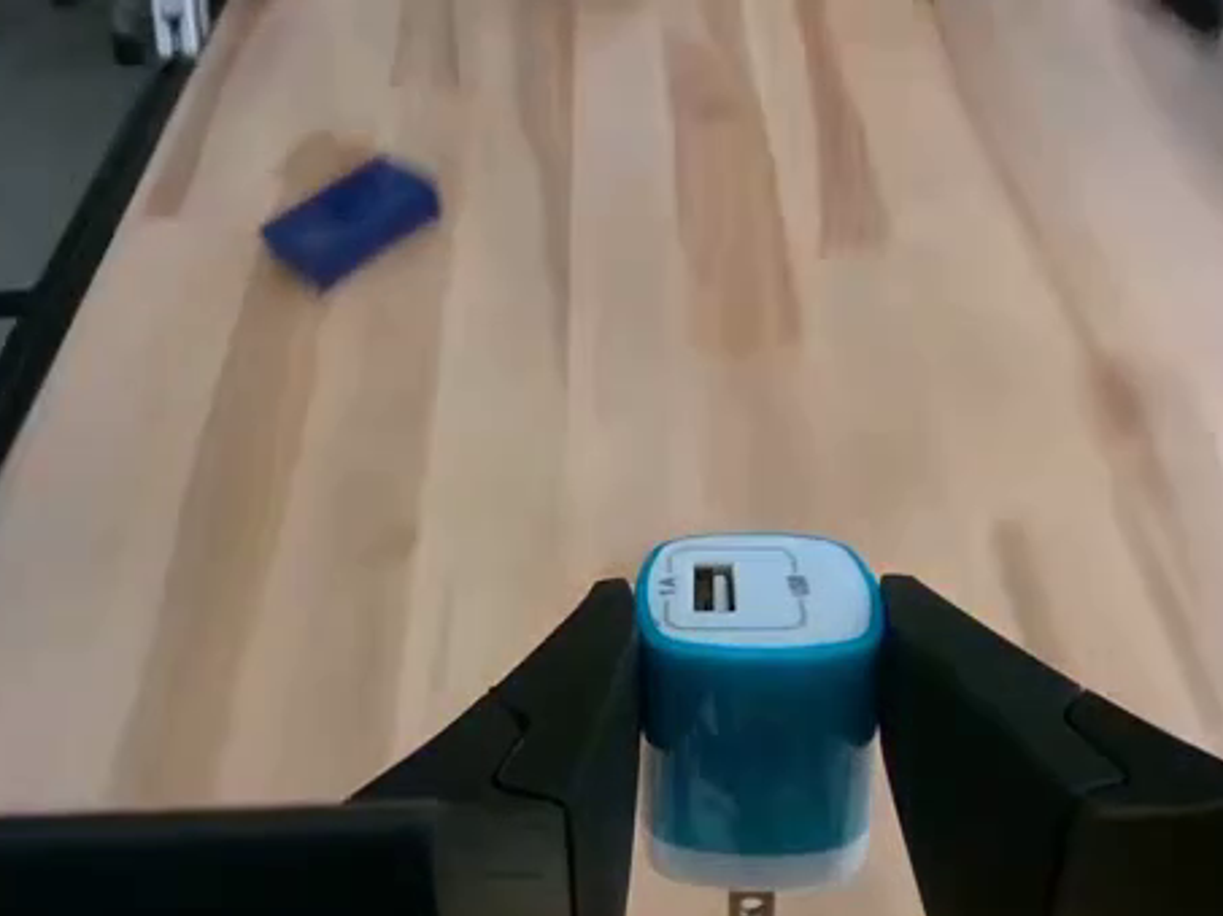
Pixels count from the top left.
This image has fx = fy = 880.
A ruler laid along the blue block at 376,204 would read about 2.5 inches.
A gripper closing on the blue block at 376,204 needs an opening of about 1.4 inches.
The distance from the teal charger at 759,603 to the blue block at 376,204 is 11.9 inches.
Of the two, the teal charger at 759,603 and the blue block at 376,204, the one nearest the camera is the teal charger.
